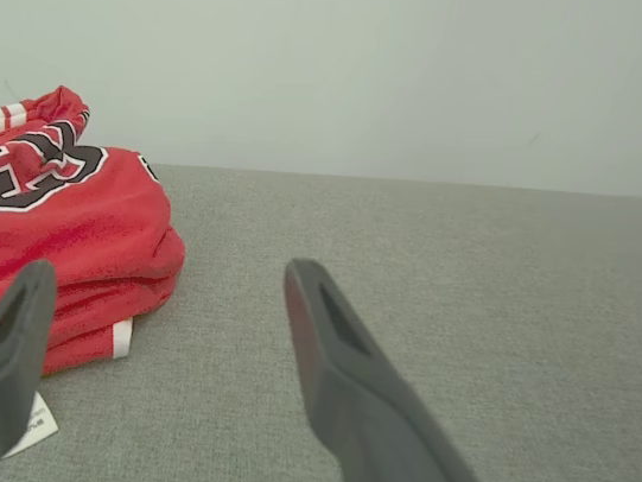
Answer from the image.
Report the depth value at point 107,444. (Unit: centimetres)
22.7
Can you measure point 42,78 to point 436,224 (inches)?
17.6
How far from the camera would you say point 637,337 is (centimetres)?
34.2
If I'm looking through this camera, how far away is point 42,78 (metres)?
0.593
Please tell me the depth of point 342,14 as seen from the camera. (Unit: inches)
24.2
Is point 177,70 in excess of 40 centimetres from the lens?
yes
